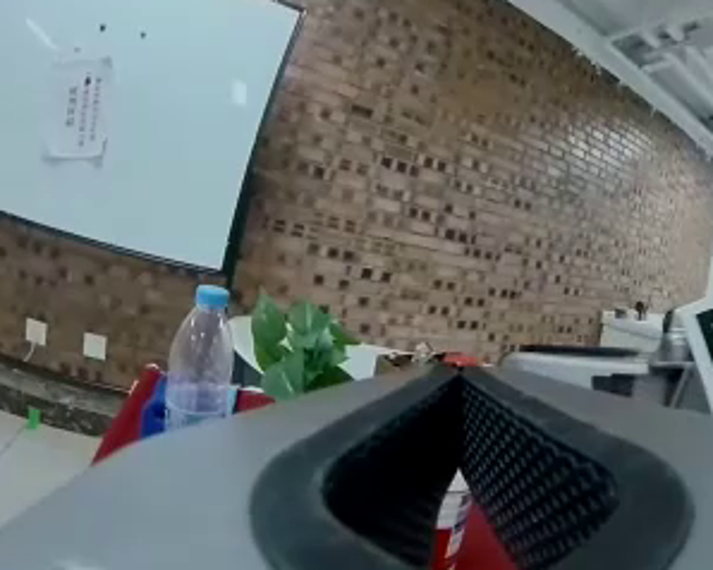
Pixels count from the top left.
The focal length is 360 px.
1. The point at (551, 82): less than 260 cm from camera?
yes
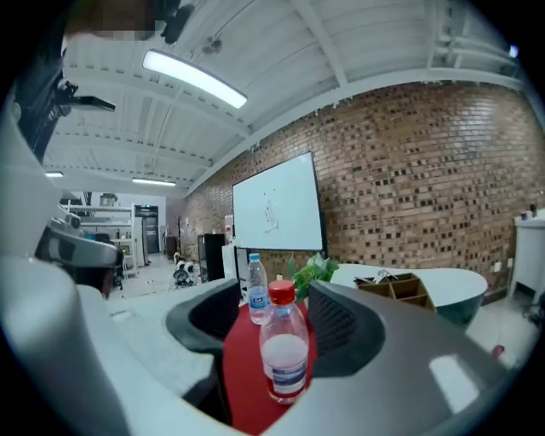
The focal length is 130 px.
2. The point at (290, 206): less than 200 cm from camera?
yes
